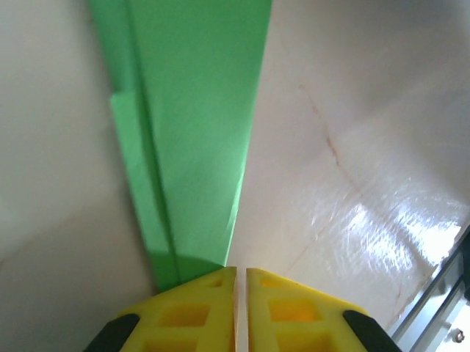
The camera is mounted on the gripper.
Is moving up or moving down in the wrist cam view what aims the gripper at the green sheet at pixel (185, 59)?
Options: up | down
up
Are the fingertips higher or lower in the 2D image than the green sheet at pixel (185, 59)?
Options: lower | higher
lower
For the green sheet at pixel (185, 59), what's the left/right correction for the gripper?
left: 1.3 cm
